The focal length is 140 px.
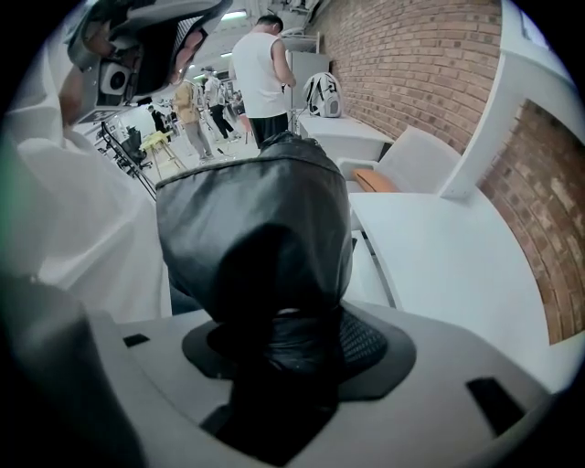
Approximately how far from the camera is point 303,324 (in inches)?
3.11

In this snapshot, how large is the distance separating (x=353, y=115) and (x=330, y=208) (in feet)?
5.406

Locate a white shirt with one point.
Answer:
(260, 73)

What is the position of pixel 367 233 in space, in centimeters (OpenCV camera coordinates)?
(13.7, 0.2, 24.8)

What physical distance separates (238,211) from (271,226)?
0.017m

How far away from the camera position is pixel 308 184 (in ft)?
0.227

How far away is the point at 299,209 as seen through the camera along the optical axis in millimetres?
67

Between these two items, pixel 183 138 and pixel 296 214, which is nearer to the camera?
pixel 296 214

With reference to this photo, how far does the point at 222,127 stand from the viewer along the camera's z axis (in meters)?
2.225

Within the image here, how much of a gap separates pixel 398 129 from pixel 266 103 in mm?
962

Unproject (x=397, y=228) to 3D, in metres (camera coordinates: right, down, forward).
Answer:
(0.203, -0.009, 0.244)

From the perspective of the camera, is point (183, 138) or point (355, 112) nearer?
point (355, 112)

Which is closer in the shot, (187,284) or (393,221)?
(187,284)

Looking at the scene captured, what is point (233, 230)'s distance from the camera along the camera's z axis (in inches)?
2.39

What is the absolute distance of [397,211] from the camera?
0.895 feet

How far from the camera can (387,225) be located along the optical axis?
0.249 m

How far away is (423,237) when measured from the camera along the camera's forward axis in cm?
22.9

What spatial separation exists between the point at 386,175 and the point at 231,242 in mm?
953
